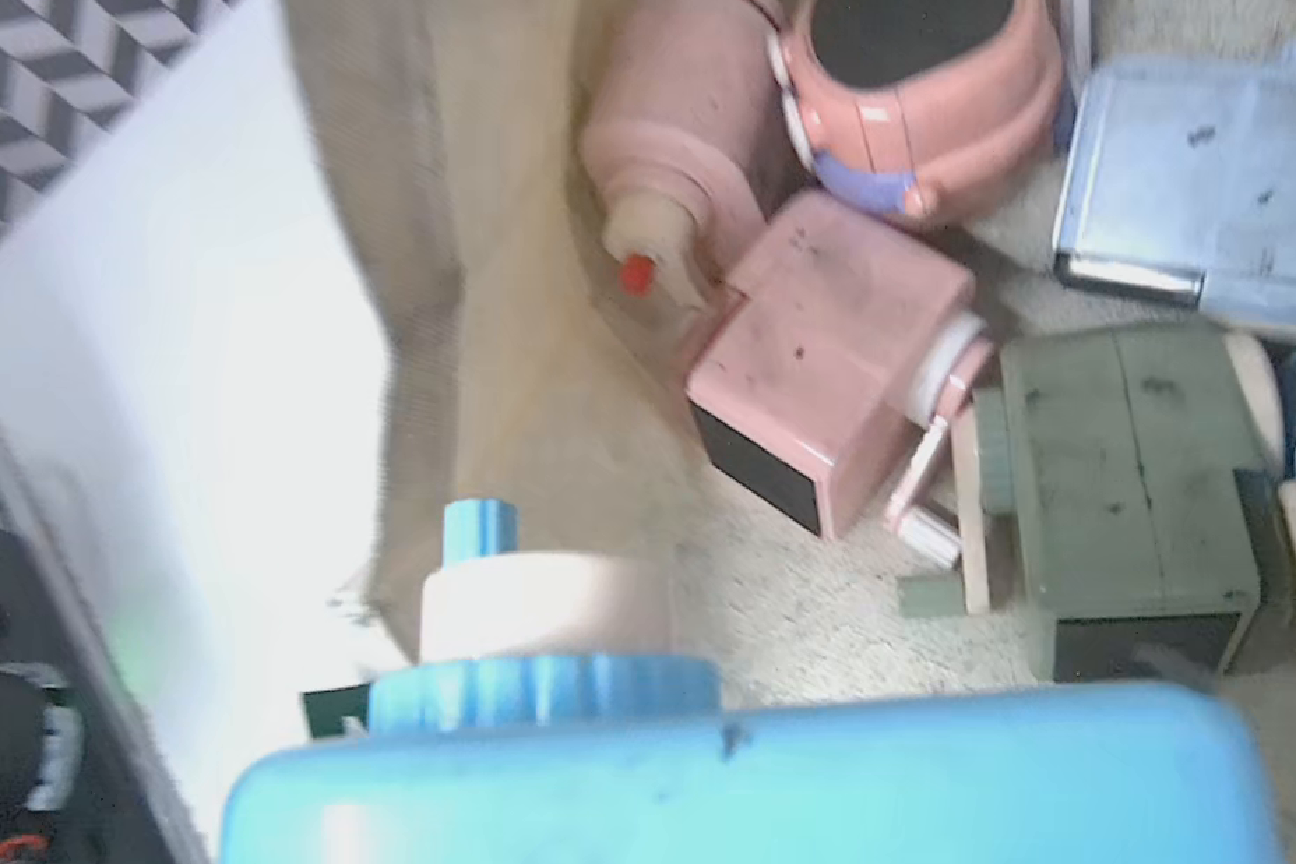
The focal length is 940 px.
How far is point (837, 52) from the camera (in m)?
0.238
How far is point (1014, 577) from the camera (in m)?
0.240
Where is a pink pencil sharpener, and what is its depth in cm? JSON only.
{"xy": [848, 349], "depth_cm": 23.6}
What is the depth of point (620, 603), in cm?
8.2
